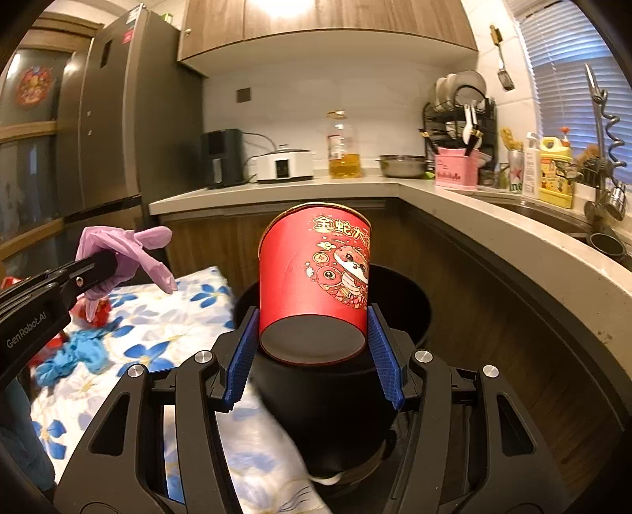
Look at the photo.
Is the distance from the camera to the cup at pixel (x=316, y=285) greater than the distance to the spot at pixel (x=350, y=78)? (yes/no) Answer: No.
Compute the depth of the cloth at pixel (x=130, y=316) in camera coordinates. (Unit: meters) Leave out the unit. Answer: 0.341
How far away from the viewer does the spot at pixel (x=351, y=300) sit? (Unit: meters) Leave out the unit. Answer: 0.105
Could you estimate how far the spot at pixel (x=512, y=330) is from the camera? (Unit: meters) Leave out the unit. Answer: 0.232
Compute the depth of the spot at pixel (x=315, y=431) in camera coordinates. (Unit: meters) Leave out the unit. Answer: 0.201
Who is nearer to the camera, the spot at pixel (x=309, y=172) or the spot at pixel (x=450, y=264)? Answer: spot at pixel (x=450, y=264)
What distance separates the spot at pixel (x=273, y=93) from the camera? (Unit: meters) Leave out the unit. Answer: 1.157
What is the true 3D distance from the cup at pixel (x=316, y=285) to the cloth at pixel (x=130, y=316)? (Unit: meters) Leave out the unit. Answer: 0.429
